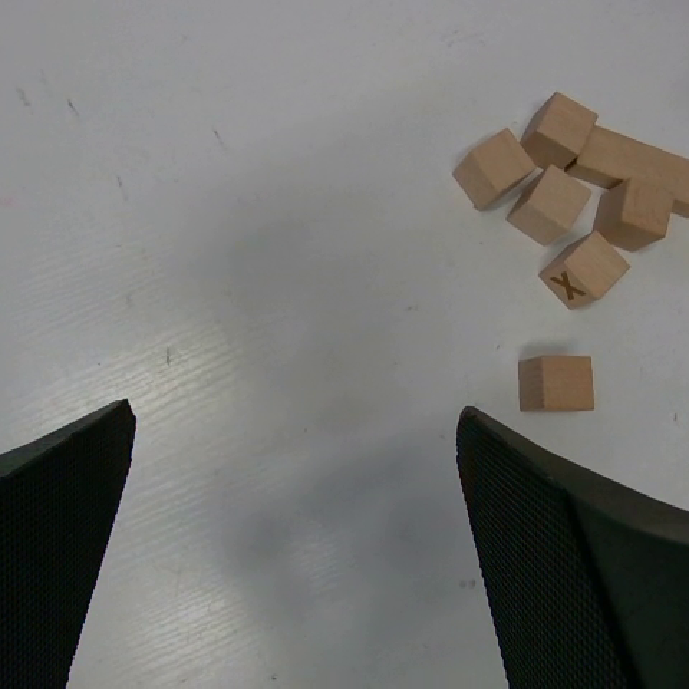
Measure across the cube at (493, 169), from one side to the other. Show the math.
True size ≈ 3.1 cm
Edge pixels: (477, 146), (509, 191)
Size in the image = sqrt((509 - 477)^2 + (191 - 146)^2) = 55 px
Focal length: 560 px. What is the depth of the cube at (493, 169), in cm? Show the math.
Distance = focal length * true size / size in the image = 560 * 3.1 / 55 = 31.6 cm
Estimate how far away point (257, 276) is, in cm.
32.6
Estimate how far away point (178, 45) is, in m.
0.34
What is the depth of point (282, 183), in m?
0.33
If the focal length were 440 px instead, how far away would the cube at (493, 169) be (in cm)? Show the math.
Distance = focal length * true size / size in the image = 440 * 3.1 / 55 = 24.8 cm
